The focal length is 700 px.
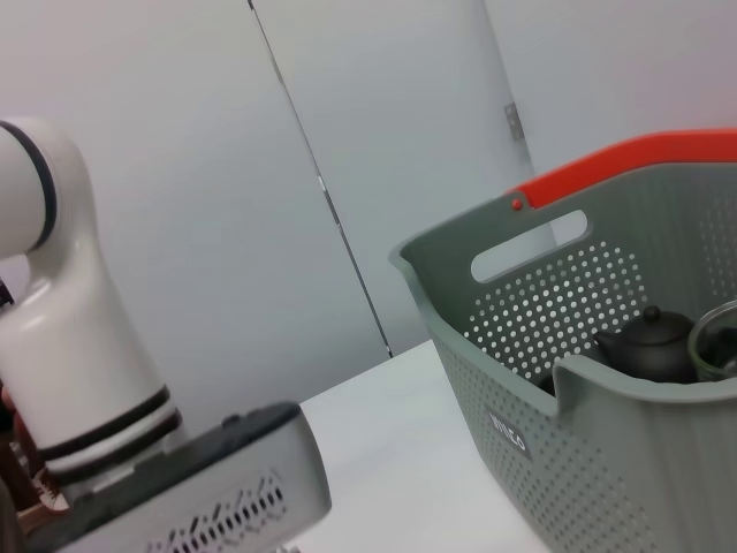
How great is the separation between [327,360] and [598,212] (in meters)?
0.432

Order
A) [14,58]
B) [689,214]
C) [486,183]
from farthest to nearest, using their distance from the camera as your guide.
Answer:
[486,183] → [14,58] → [689,214]

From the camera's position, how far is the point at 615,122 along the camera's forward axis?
27.72 inches

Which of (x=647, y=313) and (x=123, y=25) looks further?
(x=123, y=25)

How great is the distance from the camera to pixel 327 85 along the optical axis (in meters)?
0.822

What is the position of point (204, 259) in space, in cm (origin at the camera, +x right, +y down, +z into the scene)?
(-21.0, -2.6, 85.8)

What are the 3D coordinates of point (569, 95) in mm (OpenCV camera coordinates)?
(208, -199, 754)

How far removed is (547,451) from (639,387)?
12.7 centimetres

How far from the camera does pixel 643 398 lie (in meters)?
0.247

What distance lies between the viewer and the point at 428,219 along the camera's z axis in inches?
34.94

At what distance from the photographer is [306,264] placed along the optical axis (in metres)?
0.877

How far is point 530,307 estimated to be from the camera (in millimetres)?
608

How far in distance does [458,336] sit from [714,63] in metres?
0.326

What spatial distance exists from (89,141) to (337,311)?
355 millimetres

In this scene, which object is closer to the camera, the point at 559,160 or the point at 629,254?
the point at 629,254

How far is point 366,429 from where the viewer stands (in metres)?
0.699

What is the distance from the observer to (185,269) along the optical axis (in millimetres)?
858

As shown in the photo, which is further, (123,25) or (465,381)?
(123,25)

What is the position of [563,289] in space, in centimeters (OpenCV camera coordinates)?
(16.5, 0.8, 61.4)

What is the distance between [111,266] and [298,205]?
0.237m

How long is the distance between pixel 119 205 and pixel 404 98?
0.362m

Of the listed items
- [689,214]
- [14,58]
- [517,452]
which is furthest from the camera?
[14,58]

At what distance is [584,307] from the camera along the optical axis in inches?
24.43
